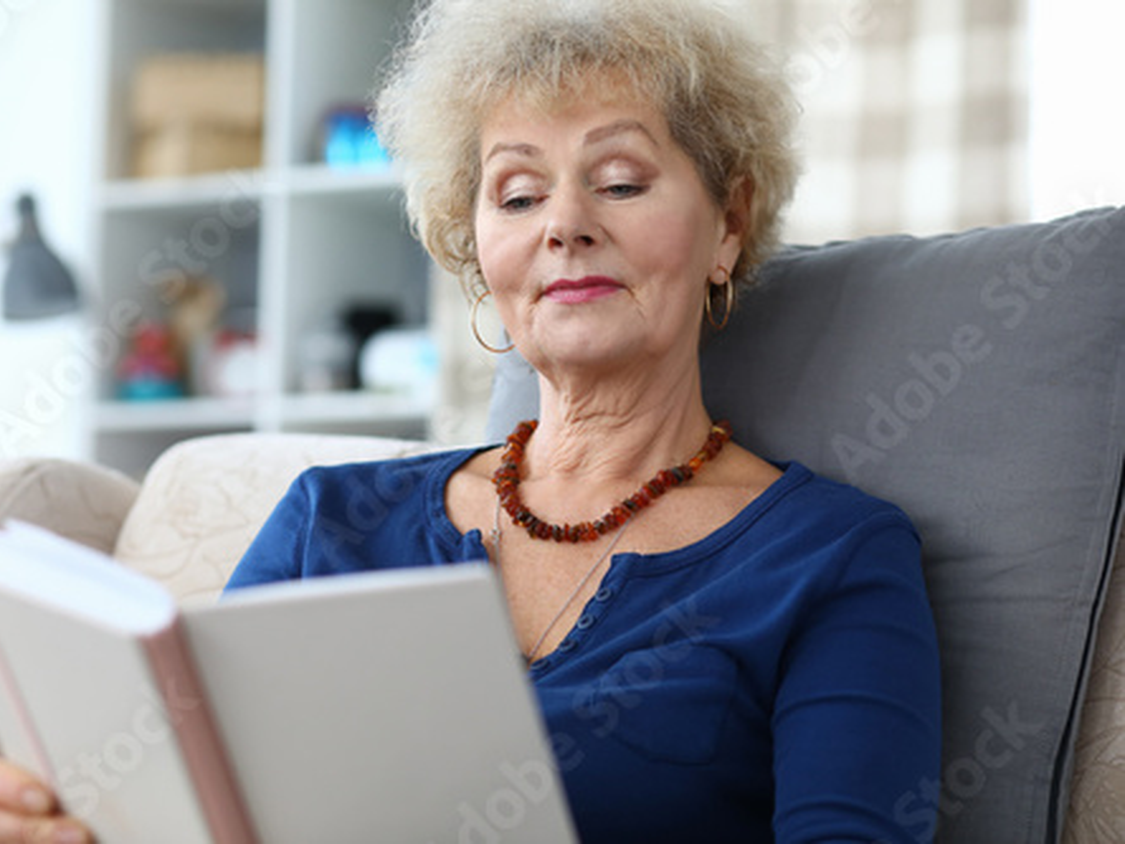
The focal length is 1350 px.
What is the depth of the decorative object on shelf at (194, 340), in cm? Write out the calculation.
Endpoints: (212, 278), (191, 394)
Actual span ≈ 30.4 cm
Apparent span = √((212 − 191)² + (394 − 278)²) = 118 px
Distance = focal length × actual span / apparent span = 1350 × 30.4 / 118 = 347.8 cm
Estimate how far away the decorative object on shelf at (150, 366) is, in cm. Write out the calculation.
Endpoints: (152, 321), (151, 399)
Actual span ≈ 19.9 cm
Apparent span = √((152 − 151)² + (399 − 321)²) = 78 px
Distance = focal length × actual span / apparent span = 1350 × 19.9 / 78 = 344.4 cm
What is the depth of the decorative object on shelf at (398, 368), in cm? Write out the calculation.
Endpoints: (359, 363), (438, 363)
Actual span ≈ 18.6 cm
Apparent span = 438 − 359 = 79 px
Distance = focal length × actual span / apparent span = 1350 × 18.6 / 79 = 317.8 cm
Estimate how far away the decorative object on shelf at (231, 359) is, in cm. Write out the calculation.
Endpoints: (227, 330), (227, 396)
Actual span ≈ 16.6 cm
Apparent span = 396 − 330 = 66 px
Distance = focal length × actual span / apparent span = 1350 × 16.6 / 66 = 339.5 cm
